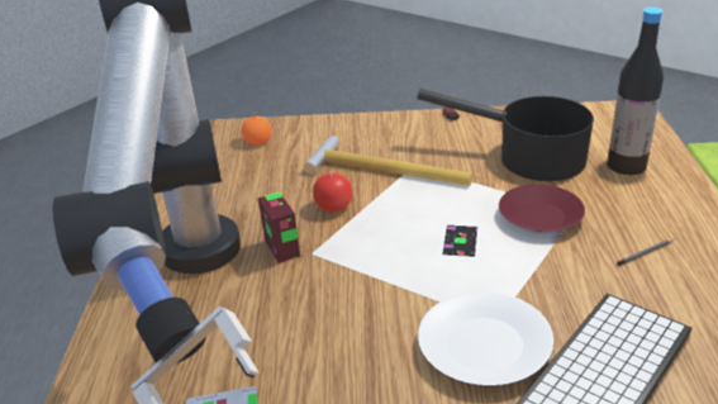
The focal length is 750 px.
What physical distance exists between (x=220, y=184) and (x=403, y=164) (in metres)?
0.344

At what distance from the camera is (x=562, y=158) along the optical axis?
134.3 cm

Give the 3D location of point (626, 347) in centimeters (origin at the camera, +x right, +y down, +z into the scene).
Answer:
(36.1, 19.6, 97.4)

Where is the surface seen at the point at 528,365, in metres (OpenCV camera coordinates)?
(0.224, 0.216, 0.964)

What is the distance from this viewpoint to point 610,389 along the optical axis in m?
0.916

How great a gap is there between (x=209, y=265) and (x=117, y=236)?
316mm

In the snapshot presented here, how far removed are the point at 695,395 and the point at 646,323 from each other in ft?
0.412

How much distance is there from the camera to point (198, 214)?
3.848 feet

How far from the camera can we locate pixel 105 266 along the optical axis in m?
0.875

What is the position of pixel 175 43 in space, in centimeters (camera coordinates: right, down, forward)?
(-25.1, -21.7, 106.2)

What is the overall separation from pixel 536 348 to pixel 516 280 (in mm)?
163

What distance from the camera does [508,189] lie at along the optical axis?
4.445 feet

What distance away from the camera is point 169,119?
1.090 metres

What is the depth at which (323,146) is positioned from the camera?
1.474 metres

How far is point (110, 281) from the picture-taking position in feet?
2.943

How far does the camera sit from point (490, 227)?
1.257 meters
